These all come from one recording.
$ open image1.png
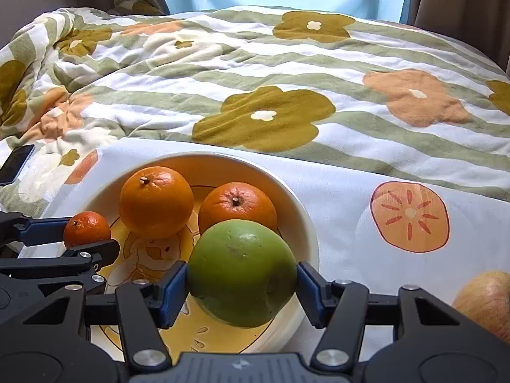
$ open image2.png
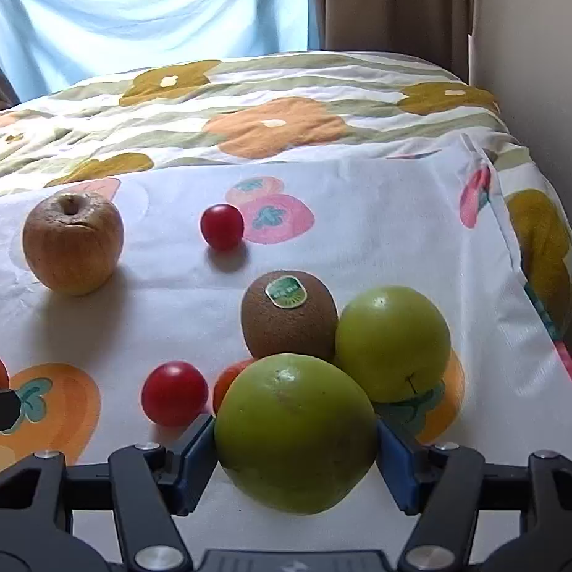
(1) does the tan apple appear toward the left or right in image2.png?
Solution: left
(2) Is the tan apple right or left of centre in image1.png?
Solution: right
